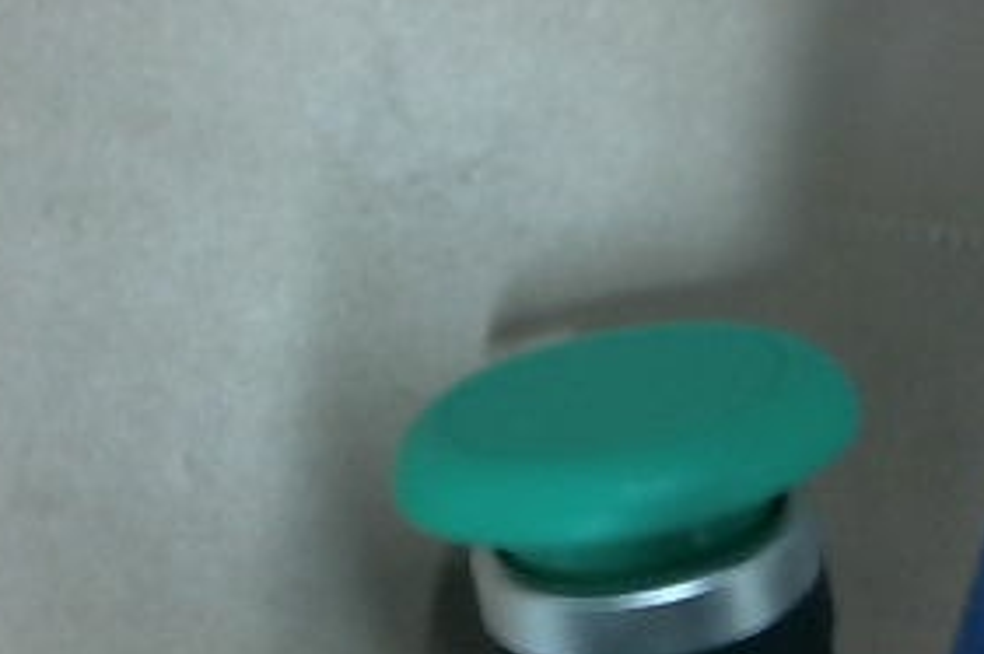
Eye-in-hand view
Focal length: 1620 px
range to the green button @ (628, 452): 13.5 centimetres
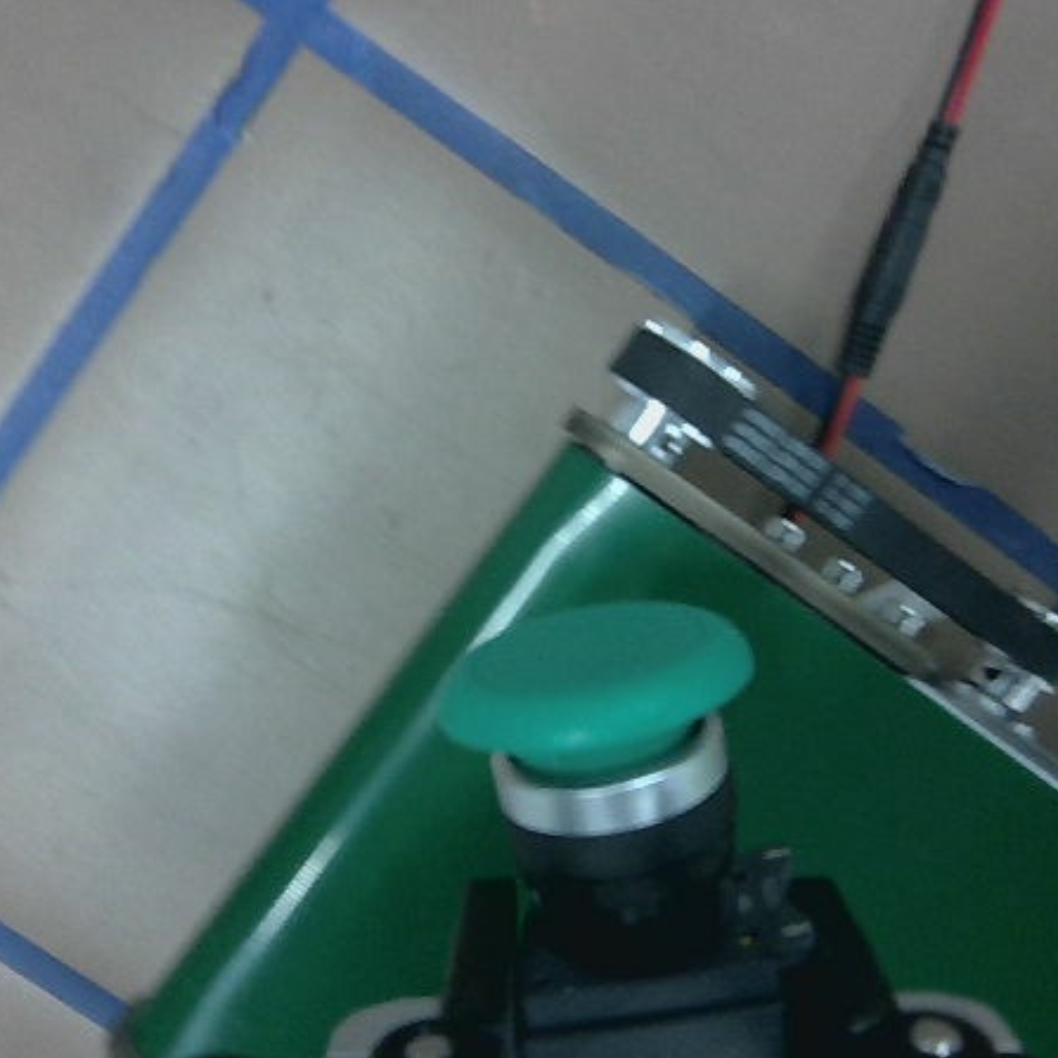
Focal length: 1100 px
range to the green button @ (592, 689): 13.1 centimetres
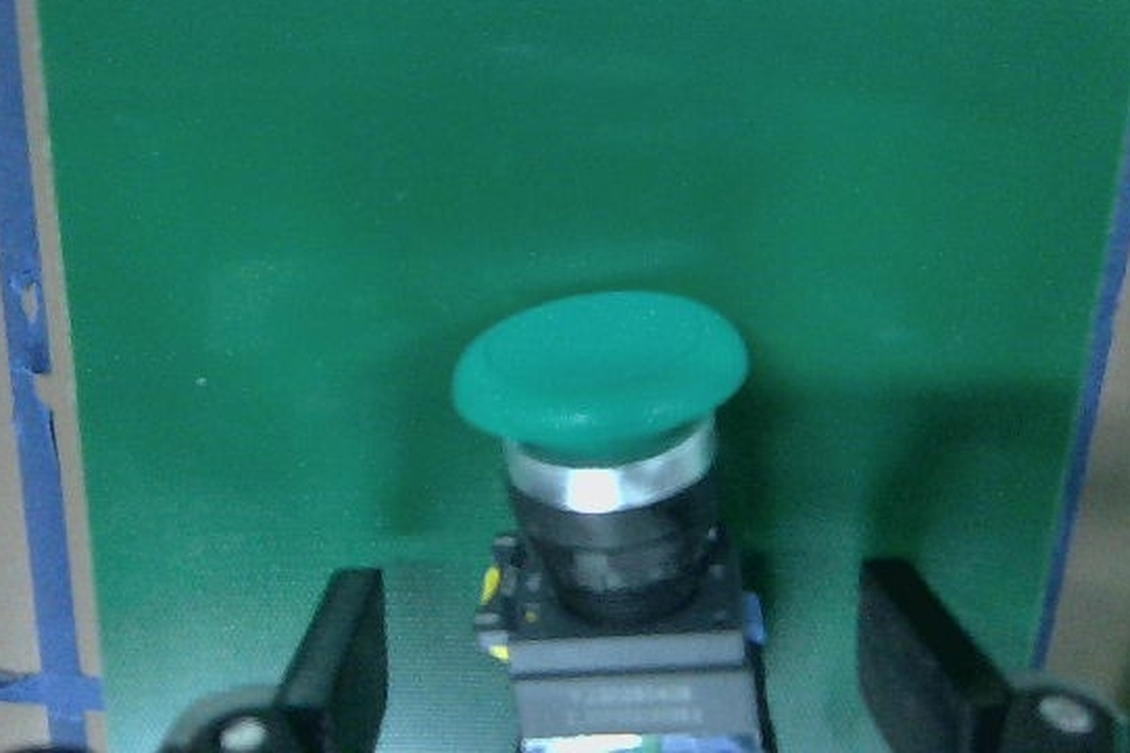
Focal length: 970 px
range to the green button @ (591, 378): 15.4 centimetres
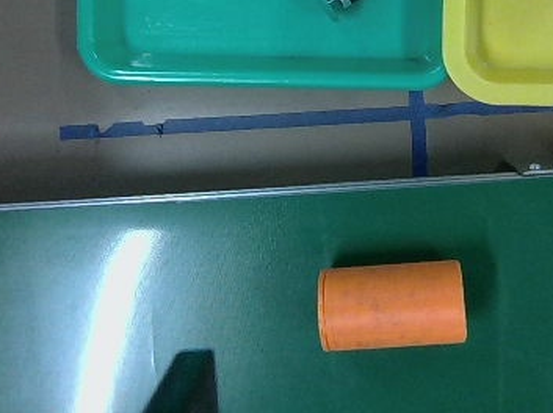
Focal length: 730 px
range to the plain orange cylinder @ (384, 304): 41.0 centimetres
